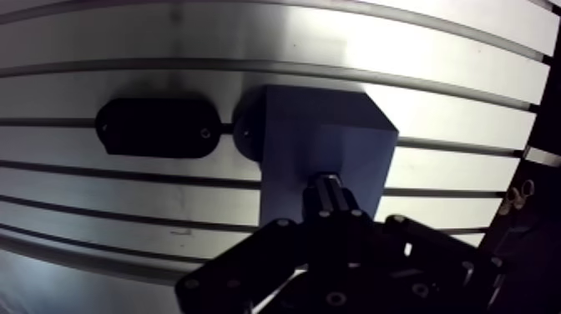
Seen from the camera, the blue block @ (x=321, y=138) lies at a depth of 170 millimeters.
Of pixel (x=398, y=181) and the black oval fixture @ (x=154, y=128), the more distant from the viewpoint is pixel (x=398, y=181).
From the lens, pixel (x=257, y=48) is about 212 millimeters away.
